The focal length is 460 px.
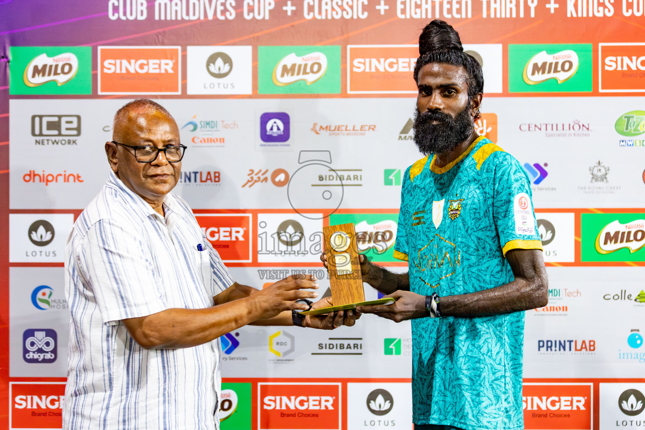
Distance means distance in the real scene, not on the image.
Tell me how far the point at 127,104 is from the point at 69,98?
152 centimetres

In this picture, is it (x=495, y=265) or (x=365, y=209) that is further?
(x=365, y=209)

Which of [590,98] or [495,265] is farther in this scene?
[590,98]

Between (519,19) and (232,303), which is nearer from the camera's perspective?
(232,303)

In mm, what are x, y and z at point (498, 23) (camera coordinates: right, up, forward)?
(1031, 1123, 2693)

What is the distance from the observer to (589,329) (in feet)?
8.87

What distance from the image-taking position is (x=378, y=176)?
273cm

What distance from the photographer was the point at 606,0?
8.84 ft

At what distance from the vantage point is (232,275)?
2752 mm

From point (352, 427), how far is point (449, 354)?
1.43 m

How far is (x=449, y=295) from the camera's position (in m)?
1.60

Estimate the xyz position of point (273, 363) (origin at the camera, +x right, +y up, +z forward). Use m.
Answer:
(-0.29, -0.89, 2.77)

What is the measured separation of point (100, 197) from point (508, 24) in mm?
2412

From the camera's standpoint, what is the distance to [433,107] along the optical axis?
172 cm

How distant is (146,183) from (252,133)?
4.08 ft

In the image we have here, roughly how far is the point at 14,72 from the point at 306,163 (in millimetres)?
1857

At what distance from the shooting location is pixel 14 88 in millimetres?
2777

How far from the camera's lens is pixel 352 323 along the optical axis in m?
1.68

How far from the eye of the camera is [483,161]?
5.37ft

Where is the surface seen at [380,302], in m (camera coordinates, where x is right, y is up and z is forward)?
(0.20, -0.30, 1.56)

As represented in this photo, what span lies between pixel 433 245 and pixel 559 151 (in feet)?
4.87
